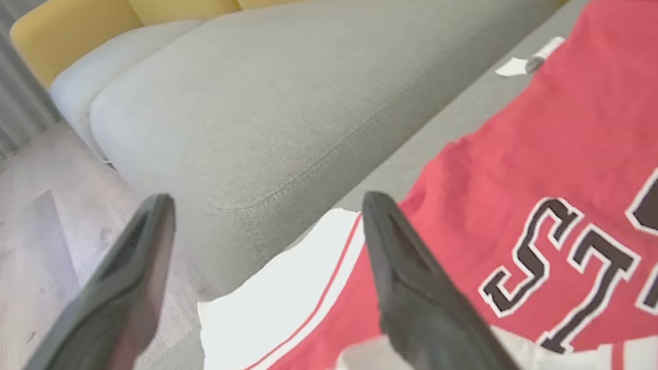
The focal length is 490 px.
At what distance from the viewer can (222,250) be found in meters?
0.540

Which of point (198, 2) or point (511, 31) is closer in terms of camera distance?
point (511, 31)

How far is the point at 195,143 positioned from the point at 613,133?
49.2 cm

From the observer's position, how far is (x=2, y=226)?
1.839 meters

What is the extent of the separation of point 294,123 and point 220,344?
0.317 metres

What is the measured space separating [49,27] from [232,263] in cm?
226.1

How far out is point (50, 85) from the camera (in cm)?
228.5

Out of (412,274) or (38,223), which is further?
(38,223)

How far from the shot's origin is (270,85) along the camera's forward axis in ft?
2.153

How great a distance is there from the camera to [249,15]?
1162 mm

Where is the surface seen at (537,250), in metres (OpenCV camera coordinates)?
(0.097, 0.031, 0.243)

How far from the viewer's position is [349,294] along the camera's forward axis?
273mm

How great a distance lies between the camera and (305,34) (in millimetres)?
774

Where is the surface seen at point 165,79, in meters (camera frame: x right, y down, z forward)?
(-0.331, -0.217, 0.949)

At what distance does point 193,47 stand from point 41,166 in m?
1.709

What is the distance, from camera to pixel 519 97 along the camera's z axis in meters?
0.355

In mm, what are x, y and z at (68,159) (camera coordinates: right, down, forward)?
(-1257, -122, 2202)

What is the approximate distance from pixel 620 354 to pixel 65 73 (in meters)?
2.298

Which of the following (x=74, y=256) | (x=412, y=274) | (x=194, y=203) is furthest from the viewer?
(x=74, y=256)

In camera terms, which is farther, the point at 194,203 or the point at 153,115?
the point at 153,115

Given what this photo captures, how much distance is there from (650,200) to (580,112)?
9.4 cm

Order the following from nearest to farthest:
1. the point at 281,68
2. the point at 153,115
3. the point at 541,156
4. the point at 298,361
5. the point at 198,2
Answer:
the point at 298,361 → the point at 541,156 → the point at 281,68 → the point at 153,115 → the point at 198,2

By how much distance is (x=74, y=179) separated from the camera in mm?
1933
